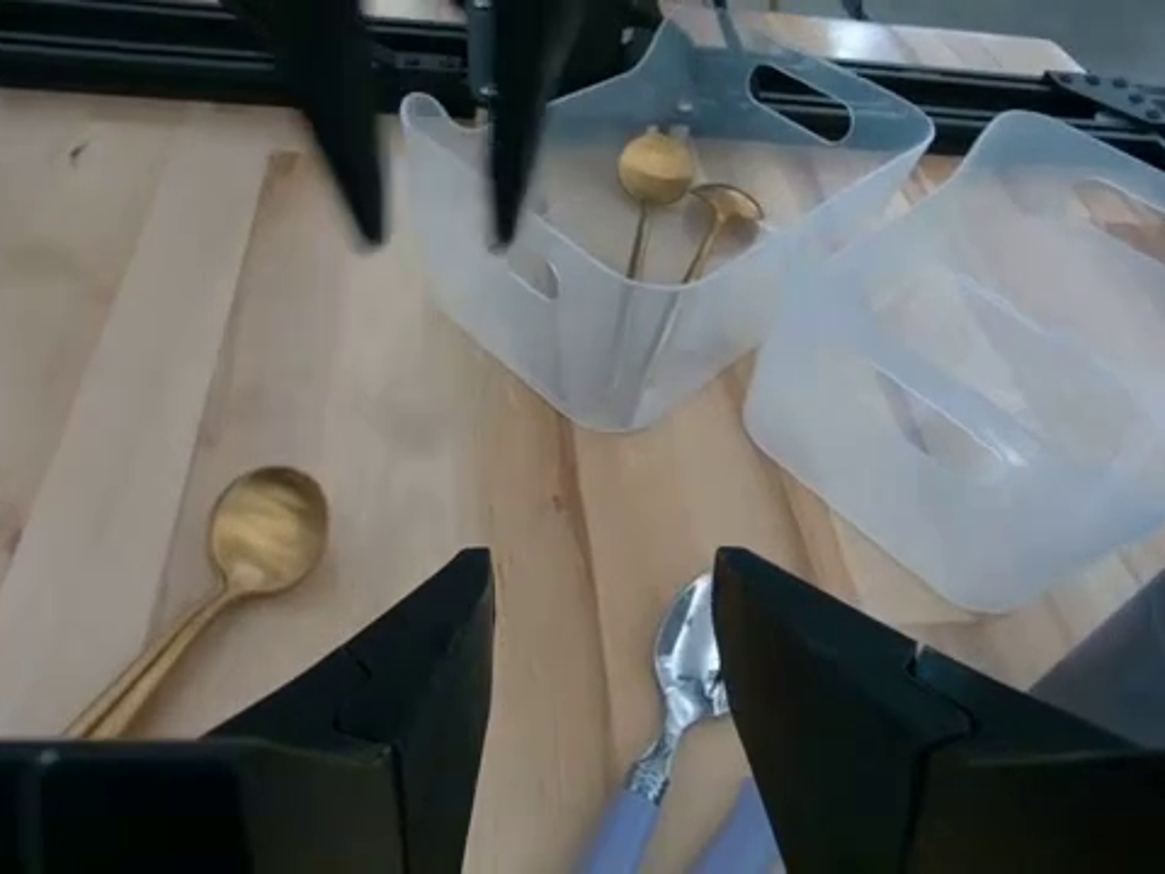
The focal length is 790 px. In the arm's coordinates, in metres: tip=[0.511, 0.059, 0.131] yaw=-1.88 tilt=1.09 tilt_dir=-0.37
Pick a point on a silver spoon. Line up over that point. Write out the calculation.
Silver spoon: at (680, 656)
Going straight down, the gripper lands at: (522, 846)
Gap right in the image ≈ 0.047 m
Gap up in the image ≈ 0.054 m
Image right, in the arm's axes = (cos(yaw), sin(yaw)) = (cos(-1.88), sin(-1.88)) = (-0.304, -0.953)
Image up, in the arm's axes = (-sin(yaw), cos(yaw)) = (0.953, -0.304)
Move = gap right * image right + gap up * image up = 0.047 * (-0.304, -0.953) + 0.054 * (0.953, -0.304) = (0.037, -0.061) m
Target = tip + move = (0.511, 0.059) + (0.037, -0.061) = (0.548, -0.002) m
Distance to move = sqrt(0.037^2 + (-0.061)^2) = 0.071 m
Lined up already (within 0.02 m)? 0.071 >= 0.02, so no
